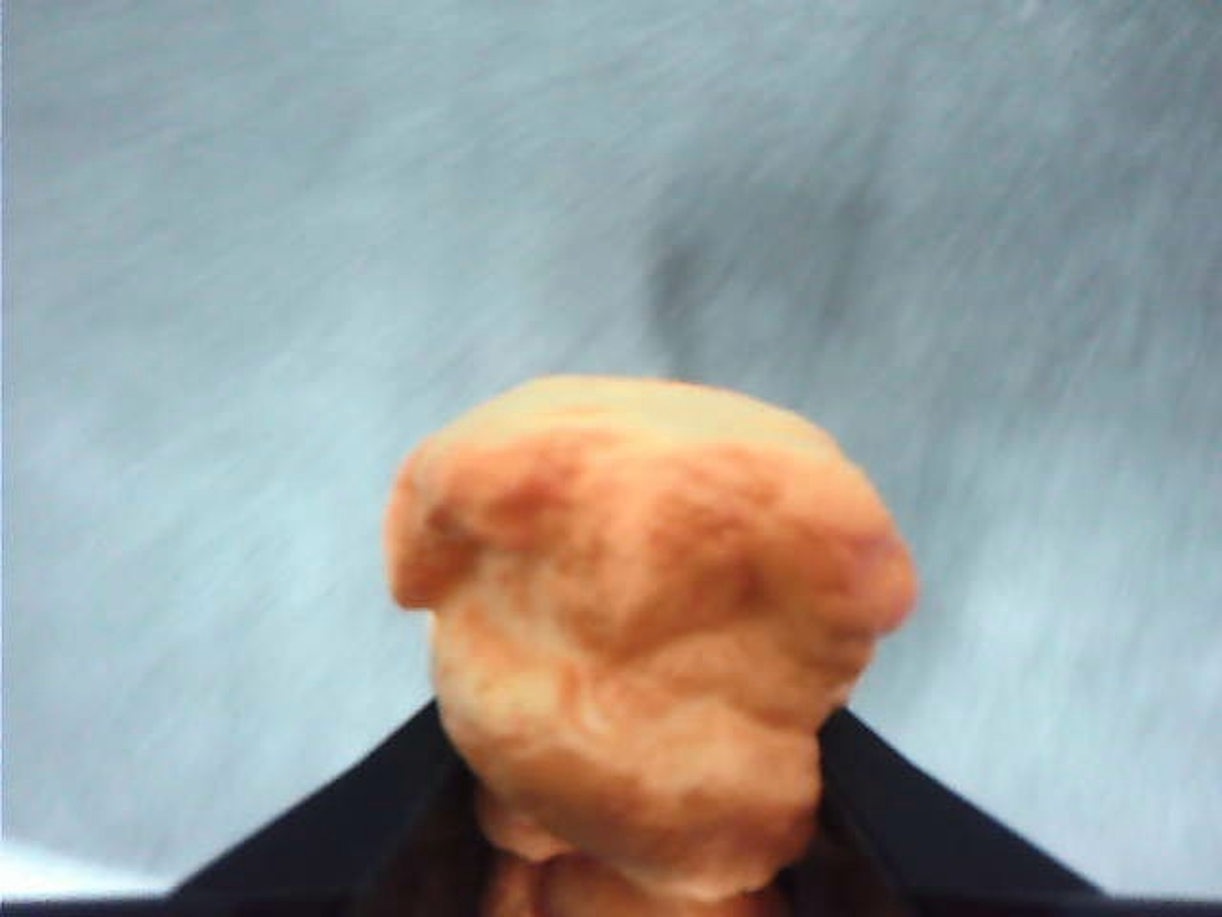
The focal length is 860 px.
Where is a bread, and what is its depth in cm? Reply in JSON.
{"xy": [659, 574], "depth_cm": 7.4}
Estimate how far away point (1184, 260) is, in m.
0.139
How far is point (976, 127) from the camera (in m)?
0.139
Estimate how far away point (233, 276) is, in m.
0.170
